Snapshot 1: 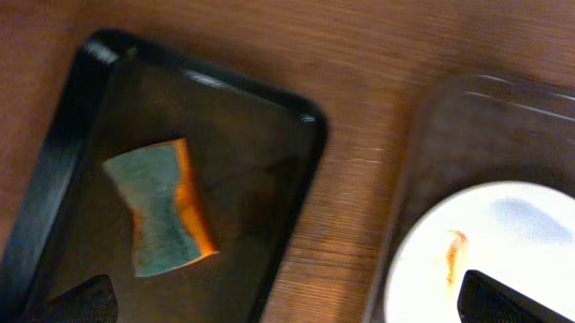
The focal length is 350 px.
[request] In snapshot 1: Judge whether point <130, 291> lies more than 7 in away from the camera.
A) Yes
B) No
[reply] A
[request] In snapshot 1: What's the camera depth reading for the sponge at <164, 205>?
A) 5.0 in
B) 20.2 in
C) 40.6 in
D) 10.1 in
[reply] D
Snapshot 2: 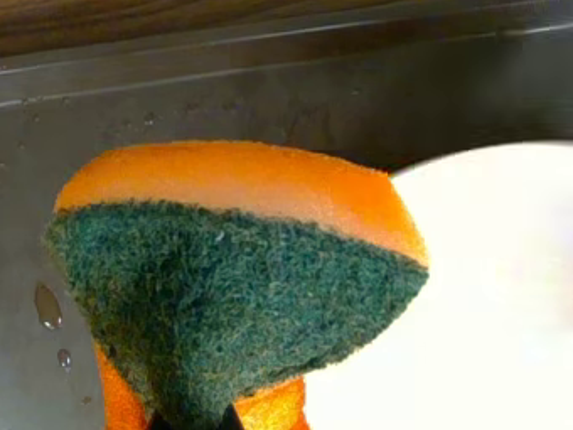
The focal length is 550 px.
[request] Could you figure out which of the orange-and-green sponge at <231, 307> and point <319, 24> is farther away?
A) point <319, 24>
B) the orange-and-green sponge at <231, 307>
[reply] A
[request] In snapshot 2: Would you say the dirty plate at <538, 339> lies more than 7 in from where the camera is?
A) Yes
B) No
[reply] A
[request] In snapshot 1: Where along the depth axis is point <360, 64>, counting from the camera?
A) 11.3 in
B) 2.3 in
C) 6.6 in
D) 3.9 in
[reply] A
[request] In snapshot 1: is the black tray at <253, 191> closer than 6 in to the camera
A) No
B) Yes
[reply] A
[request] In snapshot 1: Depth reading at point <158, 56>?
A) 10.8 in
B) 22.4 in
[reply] A
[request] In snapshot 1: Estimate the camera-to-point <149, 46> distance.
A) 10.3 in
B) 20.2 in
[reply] A
